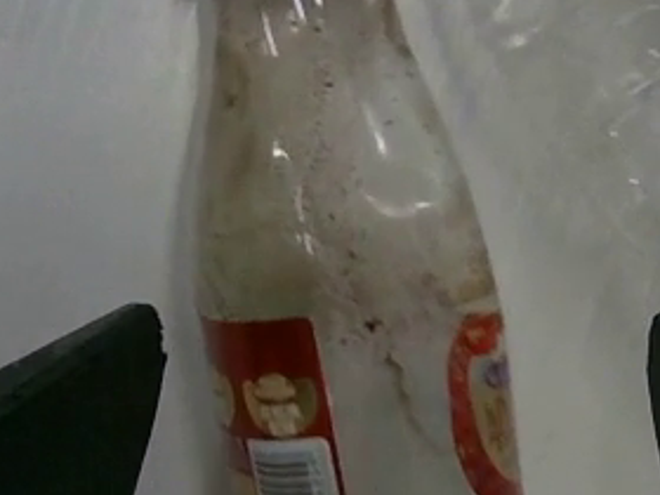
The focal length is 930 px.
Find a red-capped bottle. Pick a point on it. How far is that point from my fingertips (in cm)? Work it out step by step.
Where the fingertips would meet: at (399, 329), depth ≈ 14.9 cm
Red-capped bottle: at (347, 335), depth ≈ 16.6 cm
Ahead = object depth - fingertip depth = 16.6 - 14.9 = 1.7 cm
Right of the fingertips ≈ -1.0 cm
Down from the fingertips ≈ 0.3 cm
Straight-line distance = √(ahead² + right² + down²) = √(1.7² + (-1.0)² + 0.3²) = 2.0 cm
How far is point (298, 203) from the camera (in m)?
0.169
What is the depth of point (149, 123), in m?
0.198
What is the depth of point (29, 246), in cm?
19.4
